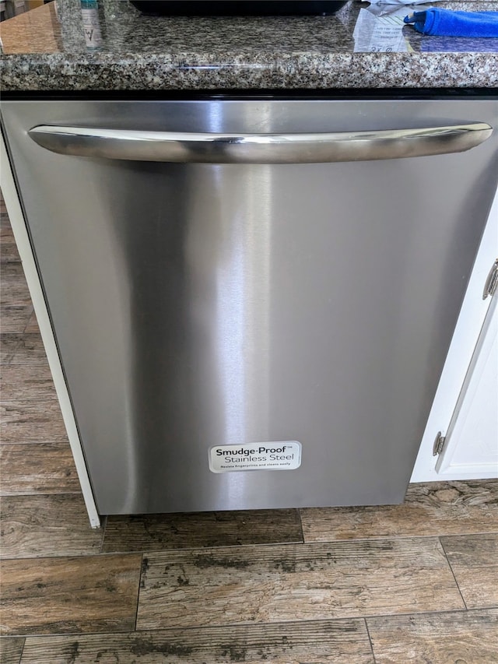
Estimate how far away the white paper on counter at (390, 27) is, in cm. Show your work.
Edges: (353, 51), (428, 6)
Actual size ≈ 13.8 cm
Apparent size = √((428 - 353)² + (51 - 6)²) = 87 px
Focal length ≈ 540 px
Depth = focal length × actual size / apparent size = 540 × 13.8 / 87 = 85.7 cm
